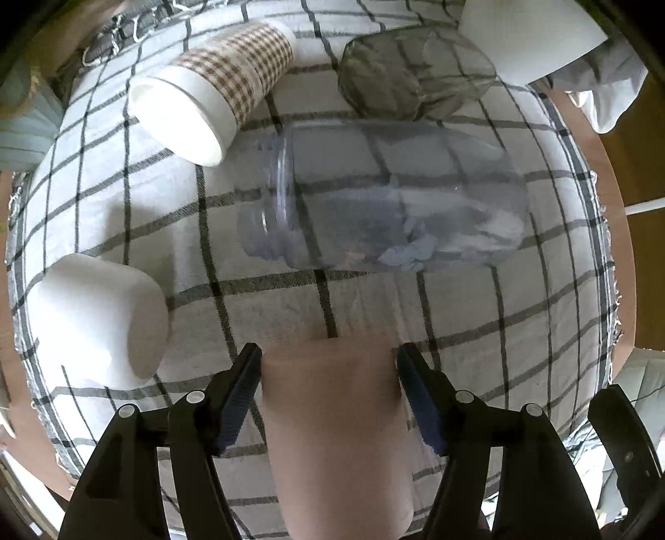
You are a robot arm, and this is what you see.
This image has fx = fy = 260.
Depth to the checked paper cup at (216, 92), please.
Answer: 8.4 cm.
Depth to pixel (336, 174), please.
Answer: 7.7 cm.
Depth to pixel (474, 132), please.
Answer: 15.2 cm.
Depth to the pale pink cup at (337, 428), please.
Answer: 8.3 cm.
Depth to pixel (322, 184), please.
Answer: 7.7 cm.
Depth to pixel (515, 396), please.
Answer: 15.1 cm.
